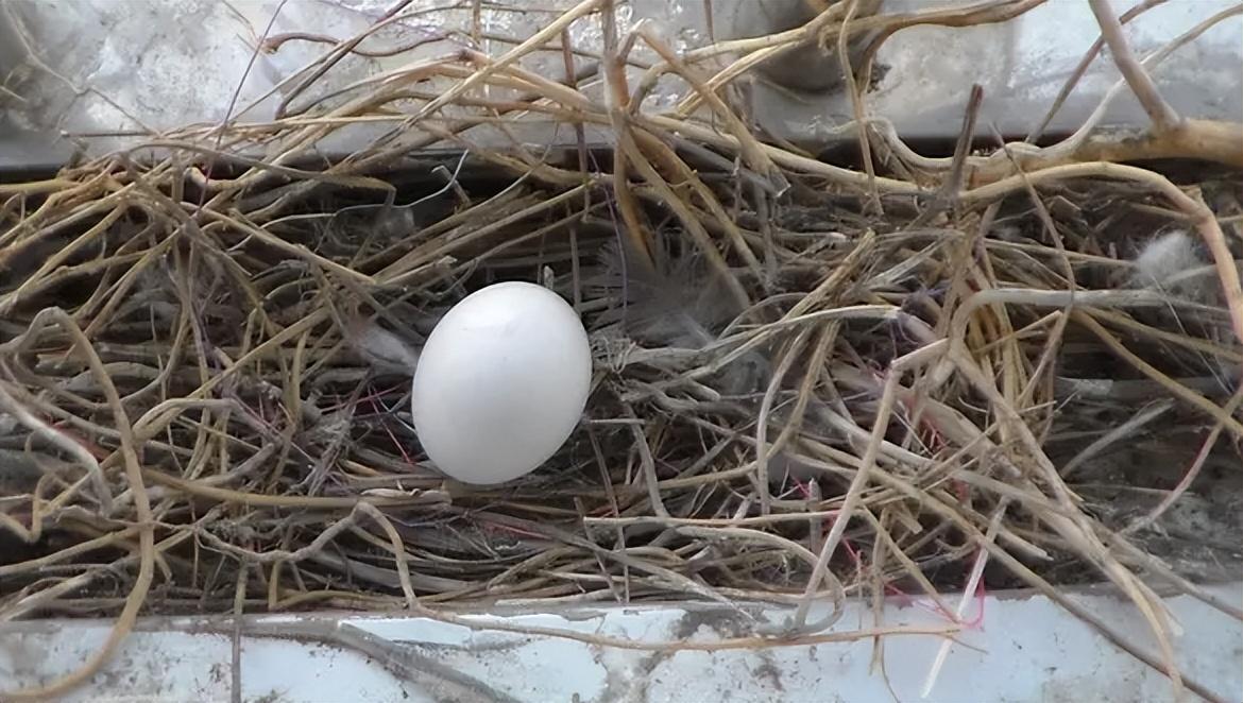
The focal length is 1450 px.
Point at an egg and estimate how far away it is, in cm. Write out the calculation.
Location: (501, 381)
Opposite edges: (452, 476), (548, 290)
Size in pixels = √((548 - 452)² + (476 - 290)²) = 209 px
Real size ≈ 3.6 cm
Depth = focal length × real size / size in pixels = 1450 × 3.6 / 209 = 25.0 cm
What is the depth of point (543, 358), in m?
0.247
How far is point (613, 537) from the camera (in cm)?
26.6
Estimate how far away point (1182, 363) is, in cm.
27.4
